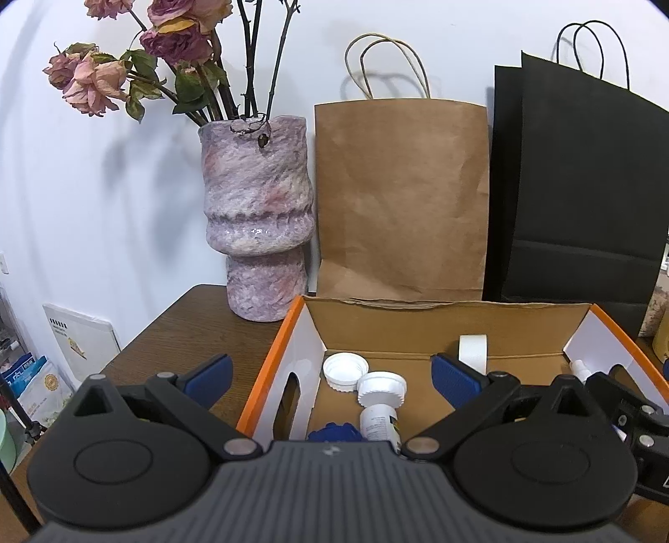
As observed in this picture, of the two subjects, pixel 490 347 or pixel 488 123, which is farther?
pixel 488 123

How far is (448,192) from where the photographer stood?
322 mm

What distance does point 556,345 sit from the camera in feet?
0.95

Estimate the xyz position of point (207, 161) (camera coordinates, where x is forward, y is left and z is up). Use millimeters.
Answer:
(304, 137, 128)

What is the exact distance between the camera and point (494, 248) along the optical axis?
0.33 meters

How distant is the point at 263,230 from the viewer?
324 mm

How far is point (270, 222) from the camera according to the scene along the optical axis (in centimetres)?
32.5

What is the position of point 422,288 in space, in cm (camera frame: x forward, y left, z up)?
(35.6, -10.4, -1.1)

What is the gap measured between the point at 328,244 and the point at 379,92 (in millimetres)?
212

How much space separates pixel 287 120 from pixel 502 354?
1.129 feet

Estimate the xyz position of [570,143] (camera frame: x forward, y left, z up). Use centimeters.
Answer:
(23.2, -24.6, 14.1)

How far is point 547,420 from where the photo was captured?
0.06 m

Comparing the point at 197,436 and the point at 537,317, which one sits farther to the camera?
the point at 537,317

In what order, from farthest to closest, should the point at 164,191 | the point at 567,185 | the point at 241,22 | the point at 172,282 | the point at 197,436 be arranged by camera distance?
the point at 172,282 → the point at 164,191 → the point at 241,22 → the point at 567,185 → the point at 197,436

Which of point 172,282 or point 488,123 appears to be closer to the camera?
point 488,123

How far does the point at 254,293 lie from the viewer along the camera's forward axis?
0.37m

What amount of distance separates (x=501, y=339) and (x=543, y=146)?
0.21 meters

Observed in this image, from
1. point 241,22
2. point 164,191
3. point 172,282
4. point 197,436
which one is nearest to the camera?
point 197,436

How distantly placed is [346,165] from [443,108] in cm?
13.3

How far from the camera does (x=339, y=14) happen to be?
30.5cm

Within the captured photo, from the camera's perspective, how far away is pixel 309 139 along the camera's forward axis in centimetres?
38.0

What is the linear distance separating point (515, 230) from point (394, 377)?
0.19m

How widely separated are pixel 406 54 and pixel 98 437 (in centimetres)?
44.6
